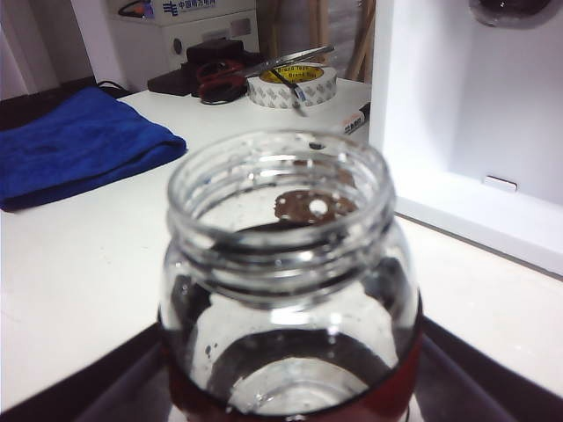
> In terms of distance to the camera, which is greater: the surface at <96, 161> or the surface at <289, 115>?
surface at <289, 115>
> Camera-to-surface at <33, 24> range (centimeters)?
306.9
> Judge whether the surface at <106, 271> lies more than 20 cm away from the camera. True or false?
True
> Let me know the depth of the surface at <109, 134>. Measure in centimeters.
39.3
